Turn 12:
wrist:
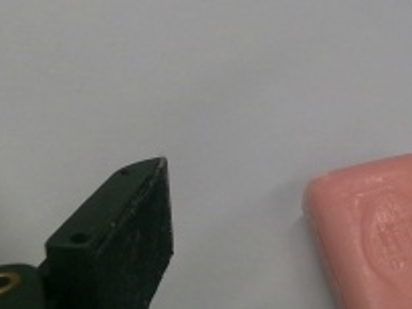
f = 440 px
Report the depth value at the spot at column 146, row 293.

8.7 cm.

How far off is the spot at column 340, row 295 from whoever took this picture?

15.2 cm.

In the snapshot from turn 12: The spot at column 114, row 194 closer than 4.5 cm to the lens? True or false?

False.

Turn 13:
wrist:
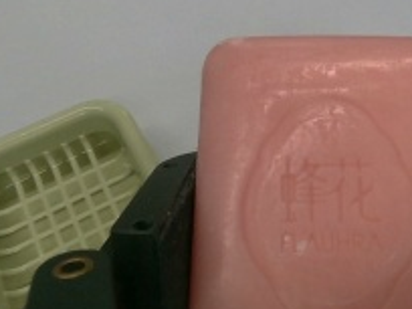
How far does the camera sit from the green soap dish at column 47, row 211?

20.7 cm.

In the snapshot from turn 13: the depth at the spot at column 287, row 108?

8.3 cm.

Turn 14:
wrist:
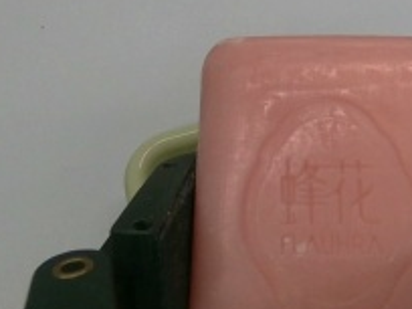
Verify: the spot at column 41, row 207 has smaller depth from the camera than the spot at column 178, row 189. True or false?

False.

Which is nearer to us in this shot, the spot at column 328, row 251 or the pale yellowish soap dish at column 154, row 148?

The spot at column 328, row 251.

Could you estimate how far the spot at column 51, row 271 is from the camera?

6.9 cm.

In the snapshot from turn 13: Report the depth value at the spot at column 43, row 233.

20.2 cm.

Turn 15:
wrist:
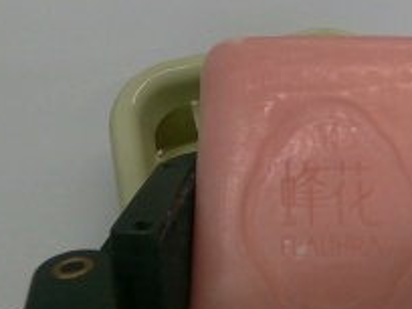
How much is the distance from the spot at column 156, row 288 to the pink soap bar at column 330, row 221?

3.2 cm.

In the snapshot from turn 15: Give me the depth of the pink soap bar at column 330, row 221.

7.6 cm.

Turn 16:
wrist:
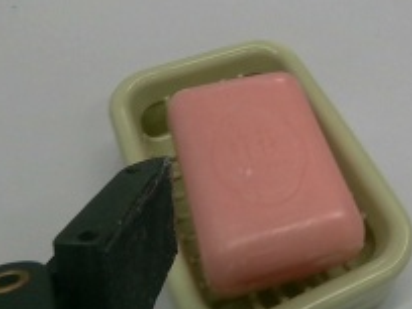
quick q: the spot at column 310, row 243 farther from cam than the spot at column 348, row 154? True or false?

False.

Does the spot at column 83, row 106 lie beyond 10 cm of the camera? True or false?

True.

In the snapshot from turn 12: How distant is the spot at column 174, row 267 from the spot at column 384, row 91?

13.9 cm.

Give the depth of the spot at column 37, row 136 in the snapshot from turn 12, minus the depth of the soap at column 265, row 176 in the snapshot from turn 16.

8.2 cm.

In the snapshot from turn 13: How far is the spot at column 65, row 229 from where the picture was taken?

20.2 cm.

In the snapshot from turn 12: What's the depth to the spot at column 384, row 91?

22.2 cm.

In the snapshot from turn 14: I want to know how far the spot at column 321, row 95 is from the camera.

8.2 cm.

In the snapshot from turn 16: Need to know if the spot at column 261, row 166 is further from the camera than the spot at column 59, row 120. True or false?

False.

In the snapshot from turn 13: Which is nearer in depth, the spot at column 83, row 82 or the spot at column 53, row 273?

The spot at column 53, row 273.

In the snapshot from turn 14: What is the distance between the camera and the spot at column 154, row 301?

7.2 cm.

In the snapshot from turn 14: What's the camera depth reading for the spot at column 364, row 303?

7.2 cm.

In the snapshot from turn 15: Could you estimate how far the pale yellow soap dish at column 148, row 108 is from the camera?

13.1 cm.

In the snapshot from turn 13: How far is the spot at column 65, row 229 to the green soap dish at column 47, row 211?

1.3 cm.

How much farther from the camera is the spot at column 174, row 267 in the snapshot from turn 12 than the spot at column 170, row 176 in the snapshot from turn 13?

9.3 cm.

